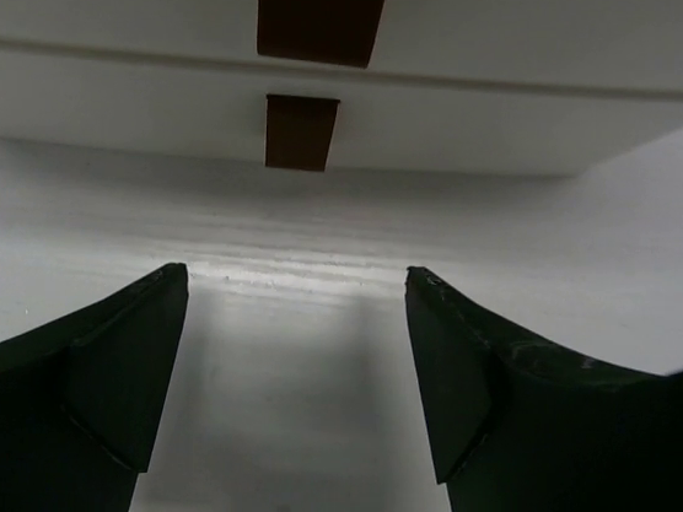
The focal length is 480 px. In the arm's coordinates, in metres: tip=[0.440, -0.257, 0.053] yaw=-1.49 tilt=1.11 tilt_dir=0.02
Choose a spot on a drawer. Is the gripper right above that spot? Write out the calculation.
Drawer: at (139, 106)
Going straight down, the gripper lands at: (285, 286)
Offset right in the picture ≈ -0.048 m
Offset up in the picture ≈ 0.048 m
Picture right, in the arm's axes = (cos(yaw), sin(yaw)) = (cos(-1.49), sin(-1.49)) = (0.081, -0.997)
Picture up, in the arm's axes = (-sin(yaw), cos(yaw)) = (0.997, 0.081)
Move = offset right × picture right + offset up × picture up = -0.048 × (0.081, -0.997) + 0.048 × (0.997, 0.081) = (0.044, 0.052) m
Target = tip + move = (0.440, -0.257) + (0.044, 0.052) = (0.484, -0.205) m
Distance to move = √(0.044² + 0.052²) = 0.068 m
Lined up (within 0.02 m)? 0.068 ≥ 0.02, so no
